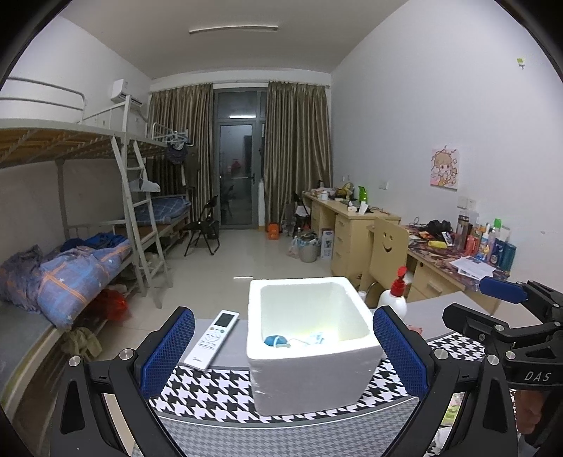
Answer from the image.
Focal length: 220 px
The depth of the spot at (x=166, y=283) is 2.04 meters.
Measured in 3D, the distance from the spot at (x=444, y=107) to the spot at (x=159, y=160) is 4.10 meters.
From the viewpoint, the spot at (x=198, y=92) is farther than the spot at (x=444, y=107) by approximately 1.85 meters.
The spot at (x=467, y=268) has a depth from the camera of 0.78 meters.
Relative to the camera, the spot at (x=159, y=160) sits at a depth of 3.21 meters.
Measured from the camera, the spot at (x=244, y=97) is 3.26 meters away.
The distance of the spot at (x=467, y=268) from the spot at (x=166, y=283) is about 2.51 meters.
